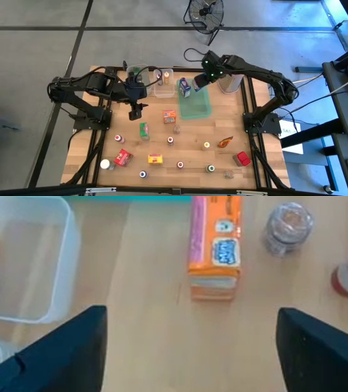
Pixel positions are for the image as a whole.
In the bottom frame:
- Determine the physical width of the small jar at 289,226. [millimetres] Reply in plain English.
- The width of the small jar at 289,226 is 38 millimetres.
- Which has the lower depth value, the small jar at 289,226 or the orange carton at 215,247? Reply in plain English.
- Of the small jar at 289,226 and the orange carton at 215,247, the camera is closer to the orange carton.
